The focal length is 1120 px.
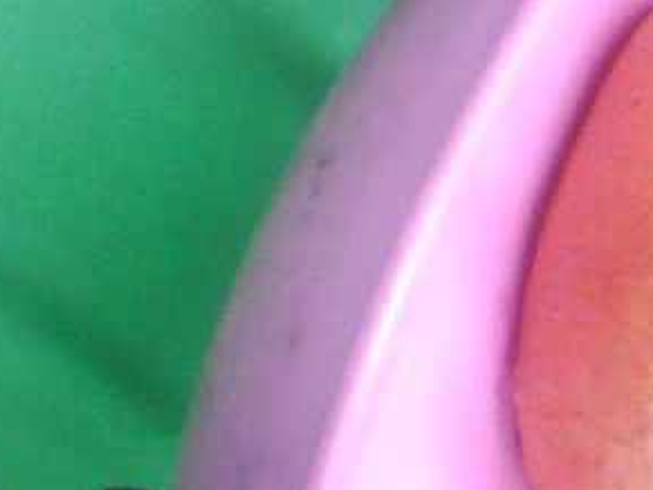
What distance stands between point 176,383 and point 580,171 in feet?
0.483

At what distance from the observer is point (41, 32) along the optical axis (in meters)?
0.228

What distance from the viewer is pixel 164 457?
0.276 m

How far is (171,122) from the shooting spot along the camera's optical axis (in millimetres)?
260

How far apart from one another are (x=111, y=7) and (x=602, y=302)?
13.5cm

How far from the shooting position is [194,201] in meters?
0.271

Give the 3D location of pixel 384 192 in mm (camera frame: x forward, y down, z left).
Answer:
(93, -4, -5)

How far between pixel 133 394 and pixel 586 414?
0.145 metres

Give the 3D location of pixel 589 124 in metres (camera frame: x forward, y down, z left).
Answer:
(0.157, -0.016, -0.035)

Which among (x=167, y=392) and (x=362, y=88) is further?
(x=167, y=392)

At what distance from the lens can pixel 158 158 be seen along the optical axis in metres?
0.259

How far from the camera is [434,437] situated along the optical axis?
0.146 m

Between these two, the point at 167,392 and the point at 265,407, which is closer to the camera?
the point at 265,407

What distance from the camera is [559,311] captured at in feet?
0.502

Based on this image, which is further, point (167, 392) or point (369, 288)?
point (167, 392)

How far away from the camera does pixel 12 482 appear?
0.246 meters

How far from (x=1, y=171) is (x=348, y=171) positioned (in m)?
0.147

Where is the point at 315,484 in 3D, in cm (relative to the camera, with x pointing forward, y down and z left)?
(8.4, 1.8, 0.1)

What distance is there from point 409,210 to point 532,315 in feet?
0.236

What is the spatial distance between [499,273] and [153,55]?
12.5cm

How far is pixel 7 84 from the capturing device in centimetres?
22.5
